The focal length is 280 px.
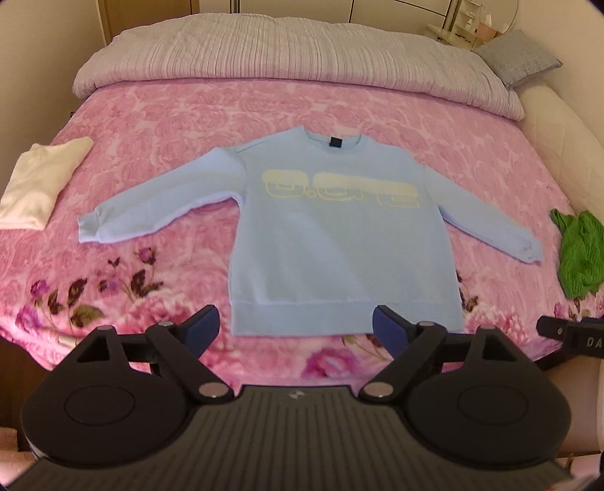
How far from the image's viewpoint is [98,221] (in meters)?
0.493

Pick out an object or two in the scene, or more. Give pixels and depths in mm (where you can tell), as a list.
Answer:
- pink floral blanket [151, 125]: 719 mm
- light blue sweatshirt [340, 242]: 534 mm
- folded cream garment [38, 181]
- grey quilt [287, 57]: 833 mm

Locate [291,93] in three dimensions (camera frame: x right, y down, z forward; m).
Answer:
(-0.011, -0.490, 0.839)

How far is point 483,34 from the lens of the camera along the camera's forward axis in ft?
3.682

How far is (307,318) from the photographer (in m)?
0.449

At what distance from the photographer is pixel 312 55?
0.841 meters

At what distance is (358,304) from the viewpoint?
0.469 metres

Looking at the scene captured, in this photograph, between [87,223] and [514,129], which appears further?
[514,129]

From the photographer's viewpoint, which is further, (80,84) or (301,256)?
(80,84)

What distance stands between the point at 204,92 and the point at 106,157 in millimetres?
394

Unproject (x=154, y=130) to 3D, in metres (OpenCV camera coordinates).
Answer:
(-0.409, -0.327, 0.706)

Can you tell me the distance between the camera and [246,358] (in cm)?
41.4

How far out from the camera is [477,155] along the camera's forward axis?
77.6 cm

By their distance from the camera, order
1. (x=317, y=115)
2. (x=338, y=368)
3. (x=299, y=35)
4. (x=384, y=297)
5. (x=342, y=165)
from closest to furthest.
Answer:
(x=338, y=368) < (x=384, y=297) < (x=342, y=165) < (x=317, y=115) < (x=299, y=35)

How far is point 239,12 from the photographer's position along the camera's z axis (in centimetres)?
156.0

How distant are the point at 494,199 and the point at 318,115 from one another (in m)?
0.583

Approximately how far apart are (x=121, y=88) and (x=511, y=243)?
1.386 metres

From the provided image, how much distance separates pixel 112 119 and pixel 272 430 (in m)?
1.006
